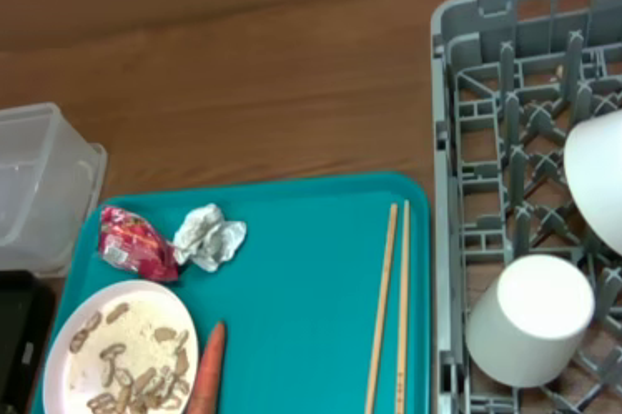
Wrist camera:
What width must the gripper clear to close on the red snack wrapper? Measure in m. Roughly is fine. around 0.06m
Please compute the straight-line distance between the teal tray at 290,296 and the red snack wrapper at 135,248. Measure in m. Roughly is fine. around 0.19m
